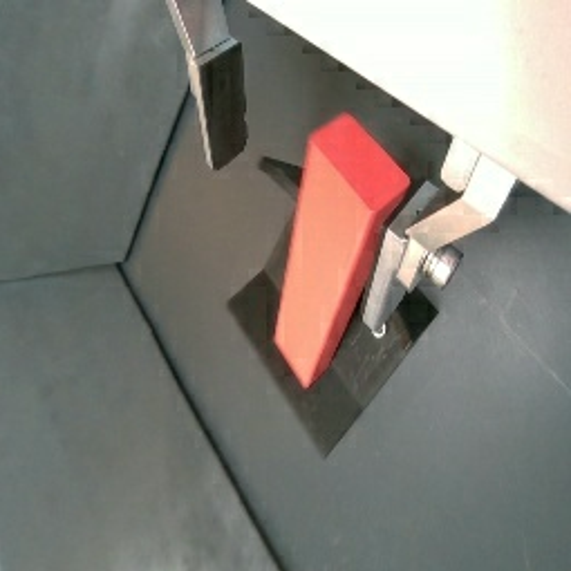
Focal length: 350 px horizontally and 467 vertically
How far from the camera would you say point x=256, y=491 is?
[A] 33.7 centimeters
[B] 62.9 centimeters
A
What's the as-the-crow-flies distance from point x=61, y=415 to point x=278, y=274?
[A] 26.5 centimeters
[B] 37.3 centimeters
A
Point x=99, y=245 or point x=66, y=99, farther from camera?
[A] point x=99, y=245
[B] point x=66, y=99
A
